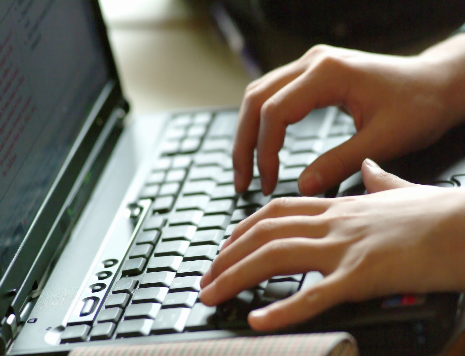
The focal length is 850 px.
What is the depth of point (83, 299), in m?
0.492
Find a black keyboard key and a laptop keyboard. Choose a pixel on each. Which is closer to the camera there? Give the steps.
Black keyboard key: pixel (171, 320), depth ~ 45.9 cm
Laptop keyboard: pixel (197, 231), depth ~ 52.9 cm
Depths: 45.9 < 52.9
Closer to the camera: black keyboard key
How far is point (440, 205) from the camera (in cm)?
44.4
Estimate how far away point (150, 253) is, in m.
0.519
